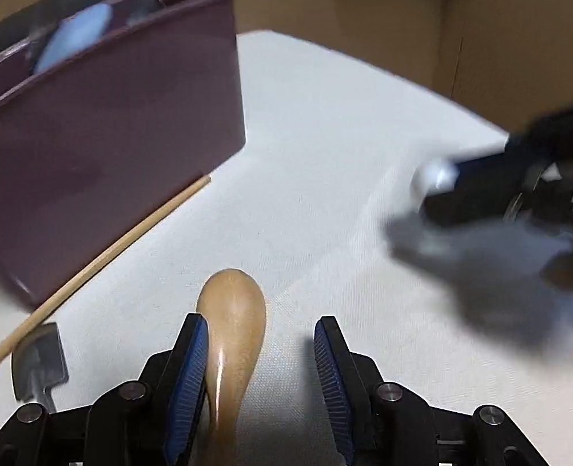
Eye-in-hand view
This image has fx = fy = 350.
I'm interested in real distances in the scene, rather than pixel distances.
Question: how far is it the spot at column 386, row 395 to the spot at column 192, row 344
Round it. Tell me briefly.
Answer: 6cm or so.

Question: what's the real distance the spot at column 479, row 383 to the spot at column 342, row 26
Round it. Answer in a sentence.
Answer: They're about 51cm apart.

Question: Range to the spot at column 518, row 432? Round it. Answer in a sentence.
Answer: It's about 6cm away.

